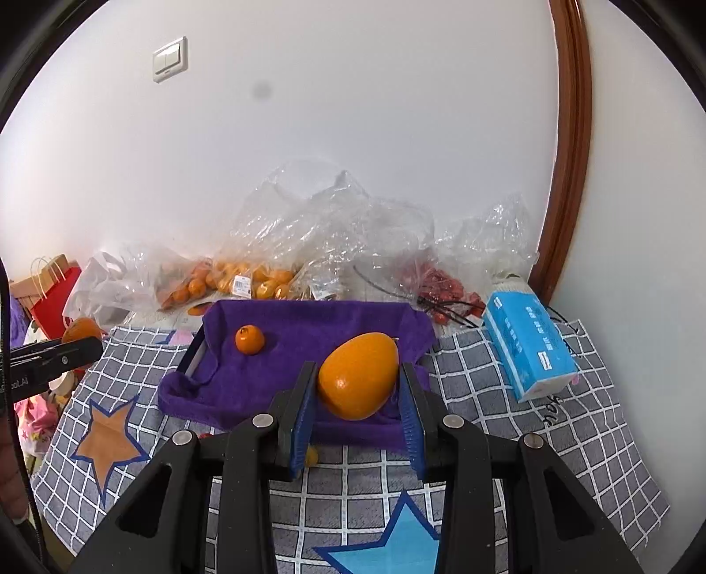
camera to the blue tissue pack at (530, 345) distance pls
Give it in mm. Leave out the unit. 289
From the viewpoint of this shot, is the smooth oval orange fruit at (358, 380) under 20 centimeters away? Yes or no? yes
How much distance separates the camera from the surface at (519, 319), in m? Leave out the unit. 0.320
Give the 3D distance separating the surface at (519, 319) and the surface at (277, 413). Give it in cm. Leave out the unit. 34.3
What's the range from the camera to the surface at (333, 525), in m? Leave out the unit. 0.198
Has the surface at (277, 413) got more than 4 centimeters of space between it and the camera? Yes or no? yes
